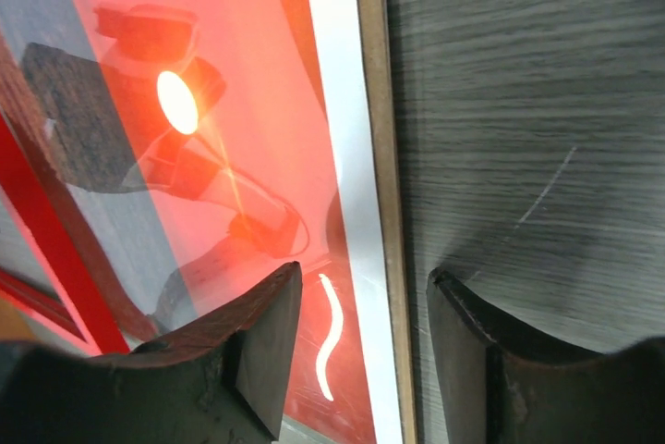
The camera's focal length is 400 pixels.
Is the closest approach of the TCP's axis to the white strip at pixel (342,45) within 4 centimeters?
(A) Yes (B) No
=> (B)
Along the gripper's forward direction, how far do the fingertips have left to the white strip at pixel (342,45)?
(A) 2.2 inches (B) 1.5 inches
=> (B)
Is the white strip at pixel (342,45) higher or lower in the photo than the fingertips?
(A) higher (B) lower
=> (A)
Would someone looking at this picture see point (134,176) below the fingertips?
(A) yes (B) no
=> (B)
